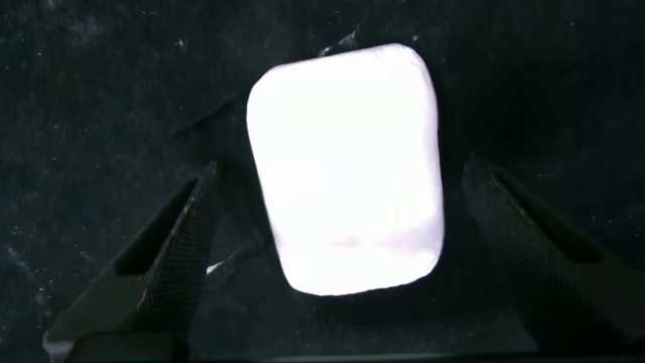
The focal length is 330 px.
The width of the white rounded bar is 59mm.
